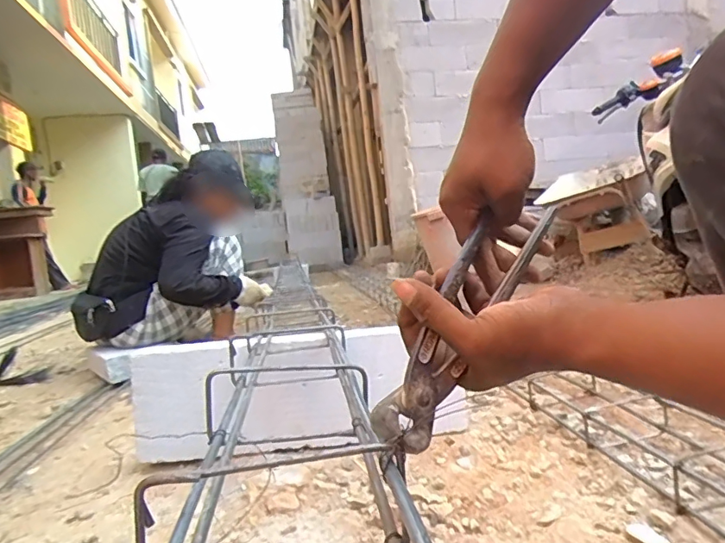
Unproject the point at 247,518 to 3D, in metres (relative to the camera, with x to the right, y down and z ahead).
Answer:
(-0.162, 0.348, 0.705)

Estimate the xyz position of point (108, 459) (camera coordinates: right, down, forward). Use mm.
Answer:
(-513, 380, 1011)

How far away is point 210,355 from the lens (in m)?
0.933

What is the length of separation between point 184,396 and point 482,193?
74.5cm

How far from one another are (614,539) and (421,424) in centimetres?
47.0

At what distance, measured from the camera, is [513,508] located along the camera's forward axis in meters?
0.692

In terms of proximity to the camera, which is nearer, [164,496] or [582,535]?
[582,535]

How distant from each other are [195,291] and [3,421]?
0.611 meters

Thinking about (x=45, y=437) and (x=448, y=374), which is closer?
(x=448, y=374)

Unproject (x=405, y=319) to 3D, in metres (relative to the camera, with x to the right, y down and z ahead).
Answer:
(0.029, 0.032, 0.338)

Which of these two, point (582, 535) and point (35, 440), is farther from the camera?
point (35, 440)

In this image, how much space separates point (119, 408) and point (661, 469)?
123.8 cm

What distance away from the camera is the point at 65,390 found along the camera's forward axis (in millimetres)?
1607

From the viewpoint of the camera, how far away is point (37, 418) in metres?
1.319

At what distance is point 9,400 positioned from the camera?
1.595 metres

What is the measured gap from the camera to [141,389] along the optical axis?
921 mm

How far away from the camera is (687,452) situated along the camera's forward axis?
799 millimetres

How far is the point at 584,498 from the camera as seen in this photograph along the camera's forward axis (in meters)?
0.701

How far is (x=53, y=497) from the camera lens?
868mm

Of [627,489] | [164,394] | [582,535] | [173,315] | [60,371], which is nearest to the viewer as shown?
[582,535]

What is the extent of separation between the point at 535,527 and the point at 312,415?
1.422ft

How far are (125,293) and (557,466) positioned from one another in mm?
1566

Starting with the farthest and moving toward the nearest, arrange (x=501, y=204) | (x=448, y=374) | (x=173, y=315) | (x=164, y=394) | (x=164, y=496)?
(x=173, y=315) > (x=164, y=394) > (x=164, y=496) > (x=501, y=204) > (x=448, y=374)
